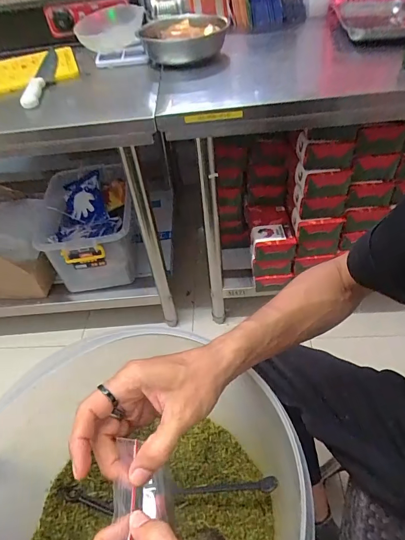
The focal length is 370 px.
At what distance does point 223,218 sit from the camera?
3.849ft

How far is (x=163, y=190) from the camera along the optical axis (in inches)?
56.35

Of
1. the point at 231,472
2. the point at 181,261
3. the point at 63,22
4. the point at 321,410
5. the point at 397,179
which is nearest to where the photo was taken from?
the point at 231,472

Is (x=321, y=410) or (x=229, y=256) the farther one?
(x=229, y=256)

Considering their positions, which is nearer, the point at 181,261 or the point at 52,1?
the point at 52,1

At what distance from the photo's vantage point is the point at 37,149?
2.487ft

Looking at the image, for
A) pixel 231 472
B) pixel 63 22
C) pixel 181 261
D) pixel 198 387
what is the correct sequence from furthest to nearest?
pixel 181 261 → pixel 63 22 → pixel 231 472 → pixel 198 387

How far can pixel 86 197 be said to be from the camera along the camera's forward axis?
124.4 cm

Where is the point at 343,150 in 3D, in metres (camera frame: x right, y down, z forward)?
(0.326, -0.276, 0.845)

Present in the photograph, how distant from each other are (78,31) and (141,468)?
109.6 centimetres

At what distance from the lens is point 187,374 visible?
0.270 m

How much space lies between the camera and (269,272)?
42.10 inches

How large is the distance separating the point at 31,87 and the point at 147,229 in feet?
1.401

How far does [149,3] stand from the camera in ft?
3.288

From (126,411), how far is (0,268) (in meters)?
1.112

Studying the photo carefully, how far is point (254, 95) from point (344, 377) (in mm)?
709

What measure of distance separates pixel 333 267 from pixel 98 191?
1.037m

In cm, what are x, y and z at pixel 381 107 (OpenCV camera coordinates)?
(34.3, -31.0, 69.9)

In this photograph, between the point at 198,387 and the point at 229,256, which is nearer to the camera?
the point at 198,387

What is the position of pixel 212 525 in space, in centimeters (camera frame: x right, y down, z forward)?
(1.1, 30.3, 43.3)

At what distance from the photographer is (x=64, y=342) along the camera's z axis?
4.181 feet

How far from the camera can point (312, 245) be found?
101.1 cm

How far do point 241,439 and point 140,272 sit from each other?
81.3 cm
